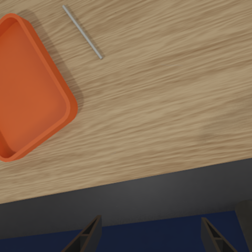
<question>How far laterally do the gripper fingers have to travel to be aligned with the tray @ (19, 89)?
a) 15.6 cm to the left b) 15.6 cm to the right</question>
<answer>a</answer>
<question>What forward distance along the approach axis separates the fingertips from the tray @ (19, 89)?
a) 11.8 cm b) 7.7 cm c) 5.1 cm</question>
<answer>a</answer>
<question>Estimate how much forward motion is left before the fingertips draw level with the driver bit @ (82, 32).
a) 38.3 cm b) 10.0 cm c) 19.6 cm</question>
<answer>b</answer>
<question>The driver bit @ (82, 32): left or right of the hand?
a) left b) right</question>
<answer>a</answer>
